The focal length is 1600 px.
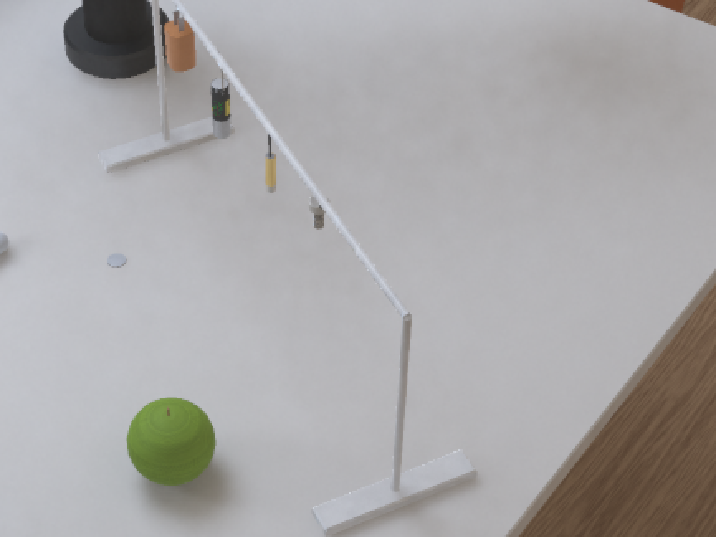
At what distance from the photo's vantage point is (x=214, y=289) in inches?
66.80

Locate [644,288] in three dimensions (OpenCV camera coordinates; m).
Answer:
(0.301, 0.021, 1.714)

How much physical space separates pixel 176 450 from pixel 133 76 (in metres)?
0.640

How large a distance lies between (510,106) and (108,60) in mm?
484

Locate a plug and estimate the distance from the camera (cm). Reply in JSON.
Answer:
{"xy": [181, 43], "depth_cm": 164.8}

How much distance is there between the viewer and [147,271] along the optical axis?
171.4 centimetres

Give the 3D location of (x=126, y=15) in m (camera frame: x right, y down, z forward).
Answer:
(-0.277, -0.304, 1.913)

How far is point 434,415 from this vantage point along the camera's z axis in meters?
1.584

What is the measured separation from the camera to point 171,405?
148.5 centimetres

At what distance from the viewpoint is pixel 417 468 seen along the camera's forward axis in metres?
1.522

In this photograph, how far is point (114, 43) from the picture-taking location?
193.6cm

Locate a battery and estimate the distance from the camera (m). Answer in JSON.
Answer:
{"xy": [220, 108], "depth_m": 1.609}

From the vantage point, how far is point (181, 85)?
1.938 metres

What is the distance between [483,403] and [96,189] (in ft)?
1.707

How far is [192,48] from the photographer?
5.448ft
